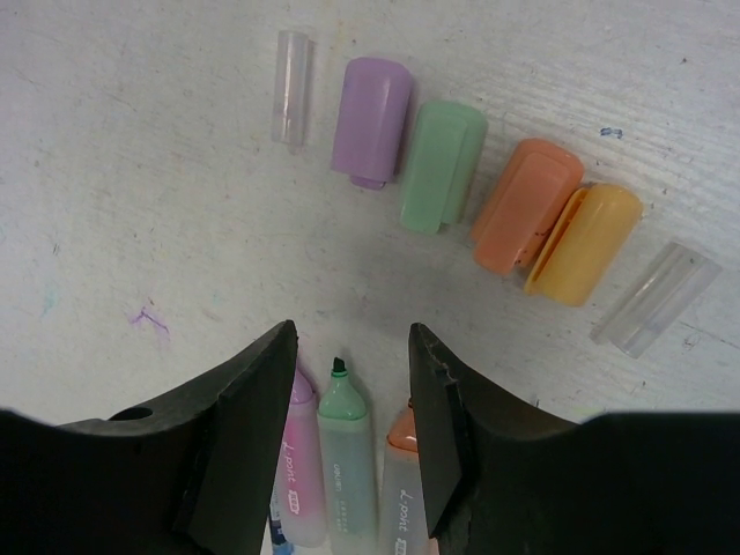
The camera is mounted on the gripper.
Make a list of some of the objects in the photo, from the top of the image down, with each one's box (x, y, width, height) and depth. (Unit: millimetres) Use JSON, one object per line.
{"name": "clear plastic tube", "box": [272, 30, 39, 119], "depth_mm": 176}
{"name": "purple marker cap", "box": [331, 58, 82, 132], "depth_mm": 154}
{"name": "green highlighter", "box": [401, 101, 87, 133], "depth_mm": 149}
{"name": "orange marker cap", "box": [471, 139, 113, 136], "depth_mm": 145}
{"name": "yellow marker cap", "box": [525, 184, 118, 122], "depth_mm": 140}
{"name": "clear plastic tube", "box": [591, 242, 131, 116], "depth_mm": 151}
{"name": "green highlighter", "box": [318, 358, 60, 197], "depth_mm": 197}
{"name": "pink highlighter", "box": [276, 368, 51, 180], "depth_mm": 211}
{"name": "orange highlighter", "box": [378, 401, 52, 154], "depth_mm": 196}

